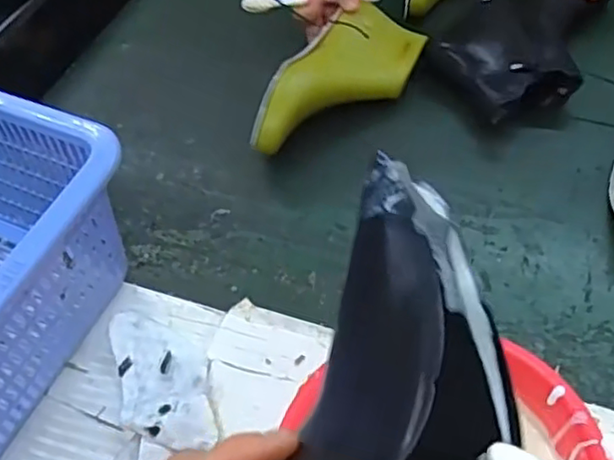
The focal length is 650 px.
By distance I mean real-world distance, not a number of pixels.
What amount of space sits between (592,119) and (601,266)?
190 millimetres

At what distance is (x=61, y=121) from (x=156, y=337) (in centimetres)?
17.5

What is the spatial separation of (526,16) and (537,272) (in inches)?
12.13

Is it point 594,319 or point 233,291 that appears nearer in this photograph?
point 594,319

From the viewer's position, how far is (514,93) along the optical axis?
2.079ft

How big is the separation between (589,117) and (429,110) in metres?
0.167

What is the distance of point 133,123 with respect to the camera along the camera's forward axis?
0.732 metres

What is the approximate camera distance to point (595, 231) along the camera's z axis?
0.574 meters

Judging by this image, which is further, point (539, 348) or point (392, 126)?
point (392, 126)

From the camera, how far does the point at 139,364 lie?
1.638 ft

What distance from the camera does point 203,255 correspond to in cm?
61.2

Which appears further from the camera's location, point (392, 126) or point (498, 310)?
point (392, 126)

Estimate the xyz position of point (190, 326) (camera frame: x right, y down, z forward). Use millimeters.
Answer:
(-93, 77, 524)

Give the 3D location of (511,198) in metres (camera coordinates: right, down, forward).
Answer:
(0.197, -0.030, 0.613)

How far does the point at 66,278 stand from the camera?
1.504 ft

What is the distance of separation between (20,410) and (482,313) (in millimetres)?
355

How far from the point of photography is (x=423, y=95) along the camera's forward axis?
27.33 inches

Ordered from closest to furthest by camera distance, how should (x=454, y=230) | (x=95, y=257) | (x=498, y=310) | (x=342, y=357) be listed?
(x=342, y=357), (x=454, y=230), (x=95, y=257), (x=498, y=310)

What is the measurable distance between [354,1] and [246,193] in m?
0.245

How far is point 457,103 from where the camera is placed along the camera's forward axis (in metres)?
0.686

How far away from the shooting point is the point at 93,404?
1.626 ft

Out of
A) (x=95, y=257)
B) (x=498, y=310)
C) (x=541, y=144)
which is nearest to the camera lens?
(x=95, y=257)

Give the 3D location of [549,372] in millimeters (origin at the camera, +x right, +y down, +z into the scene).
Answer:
(149, 88, 391)
